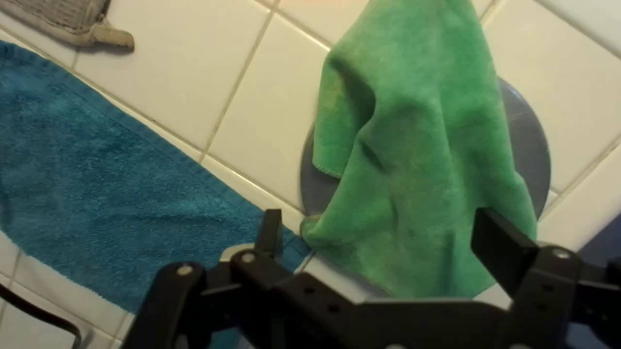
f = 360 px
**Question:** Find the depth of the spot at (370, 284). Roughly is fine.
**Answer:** 283 millimetres

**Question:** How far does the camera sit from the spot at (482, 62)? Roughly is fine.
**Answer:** 200 millimetres

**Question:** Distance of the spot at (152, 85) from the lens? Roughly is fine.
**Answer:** 259 millimetres

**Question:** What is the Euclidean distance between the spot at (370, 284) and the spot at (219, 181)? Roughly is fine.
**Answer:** 144 millimetres

